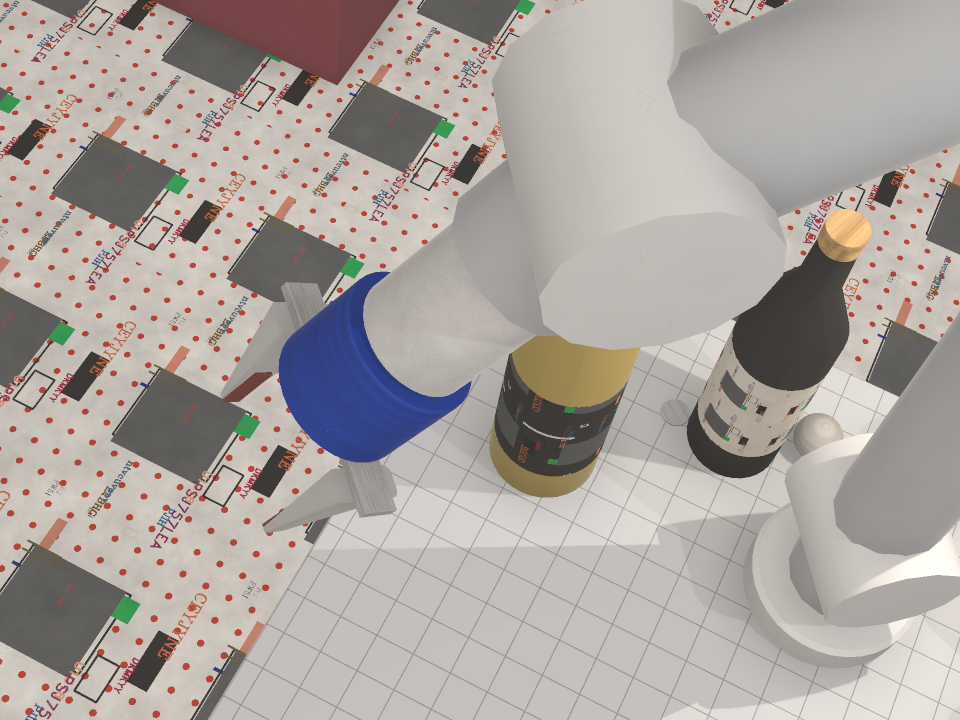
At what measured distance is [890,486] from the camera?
91.6cm

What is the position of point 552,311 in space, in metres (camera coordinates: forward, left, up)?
(0.575, -0.029, 0.019)

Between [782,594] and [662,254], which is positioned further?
[782,594]

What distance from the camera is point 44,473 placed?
6.693ft

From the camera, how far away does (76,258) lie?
2217 mm

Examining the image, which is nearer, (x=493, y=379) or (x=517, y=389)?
(x=517, y=389)

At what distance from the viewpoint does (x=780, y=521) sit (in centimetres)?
112.2

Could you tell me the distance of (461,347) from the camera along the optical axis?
0.639 m

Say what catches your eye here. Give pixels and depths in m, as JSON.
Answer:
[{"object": "bottle", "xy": [778, 356], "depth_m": 1.013}]

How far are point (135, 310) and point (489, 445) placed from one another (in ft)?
3.782

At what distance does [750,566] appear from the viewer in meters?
1.111

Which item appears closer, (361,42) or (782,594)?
(782,594)

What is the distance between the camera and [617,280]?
56.2 cm

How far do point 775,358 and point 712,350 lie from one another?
0.218 m

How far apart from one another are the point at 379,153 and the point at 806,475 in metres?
1.460

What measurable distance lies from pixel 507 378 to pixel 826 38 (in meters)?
0.551

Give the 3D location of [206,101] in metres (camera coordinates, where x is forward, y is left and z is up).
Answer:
(2.388, 0.449, 0.425)

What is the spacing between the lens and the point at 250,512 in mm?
2041
